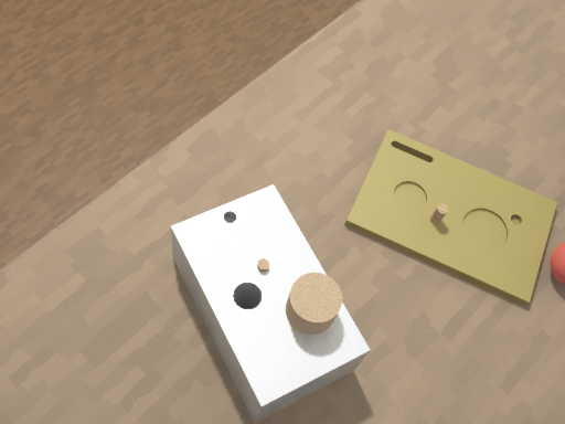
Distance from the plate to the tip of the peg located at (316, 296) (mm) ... 35
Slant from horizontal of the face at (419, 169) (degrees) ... 0
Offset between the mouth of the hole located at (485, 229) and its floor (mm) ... 4
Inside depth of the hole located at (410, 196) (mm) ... 4
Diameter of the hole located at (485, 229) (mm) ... 53
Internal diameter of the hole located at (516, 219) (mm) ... 13
